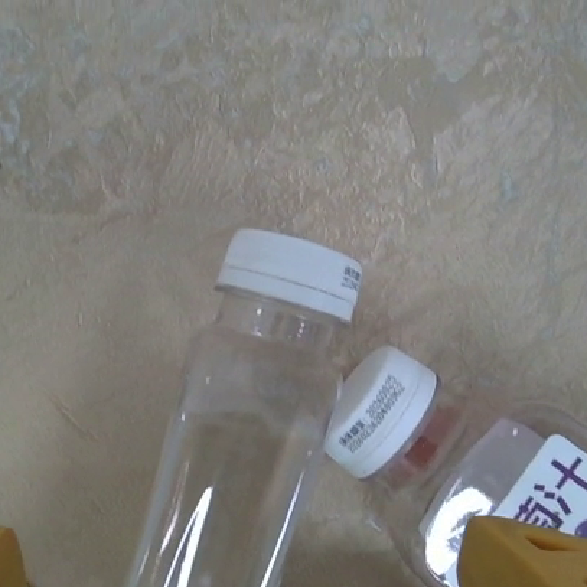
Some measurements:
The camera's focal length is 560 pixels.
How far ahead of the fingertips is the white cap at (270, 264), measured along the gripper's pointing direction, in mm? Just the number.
71
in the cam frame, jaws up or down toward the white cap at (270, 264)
up
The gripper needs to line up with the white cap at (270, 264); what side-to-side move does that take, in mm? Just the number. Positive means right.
9
